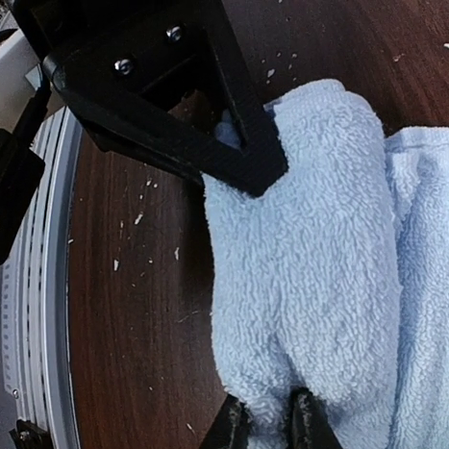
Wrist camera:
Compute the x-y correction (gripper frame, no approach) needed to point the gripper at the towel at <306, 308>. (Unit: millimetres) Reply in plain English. You'd move 9 millimeters to the right and 35 millimeters up.
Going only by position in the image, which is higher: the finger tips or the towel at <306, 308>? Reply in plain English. In the image, the towel at <306, 308> appears higher than the finger tips.
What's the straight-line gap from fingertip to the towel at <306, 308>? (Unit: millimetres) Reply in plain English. Around 36 millimeters, I'd say.
